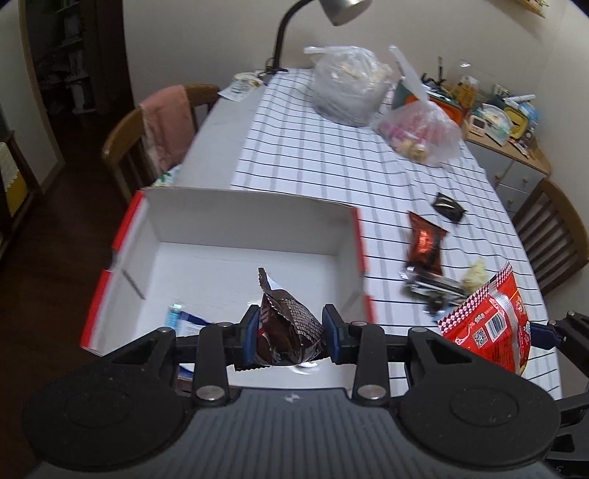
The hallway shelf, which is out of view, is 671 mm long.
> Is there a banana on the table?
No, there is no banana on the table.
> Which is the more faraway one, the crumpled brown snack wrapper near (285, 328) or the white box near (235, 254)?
the white box
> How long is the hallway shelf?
671 mm
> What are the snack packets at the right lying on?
They are lying on a table covered with a white cloth with a dark grid pattern.
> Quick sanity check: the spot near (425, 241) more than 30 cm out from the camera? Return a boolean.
true
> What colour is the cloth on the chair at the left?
The cloth on the chair is pink.
